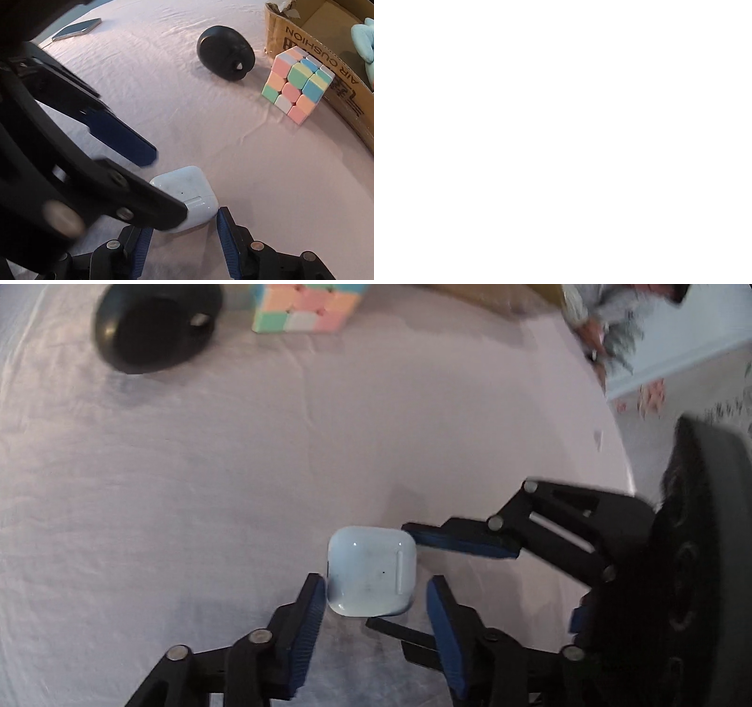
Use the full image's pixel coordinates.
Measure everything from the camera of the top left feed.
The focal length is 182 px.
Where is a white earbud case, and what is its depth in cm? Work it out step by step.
Location: (188, 194)
Edges: (176, 170), (194, 227)
Size in pixels = sqrt((194 - 176)^2 + (227 - 170)^2) = 60 px
Real size ≈ 4.2 cm
Depth = focal length * real size / size in pixels = 182 * 4.2 / 60 = 12.7 cm
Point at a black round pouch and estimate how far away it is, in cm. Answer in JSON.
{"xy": [225, 54], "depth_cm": 15.5}
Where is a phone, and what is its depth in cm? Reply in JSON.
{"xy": [77, 29], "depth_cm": 28.5}
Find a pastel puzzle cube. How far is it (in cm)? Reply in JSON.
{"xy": [297, 83], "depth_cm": 12.9}
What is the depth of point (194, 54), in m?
0.212
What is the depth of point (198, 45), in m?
0.164
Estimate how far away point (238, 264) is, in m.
0.067
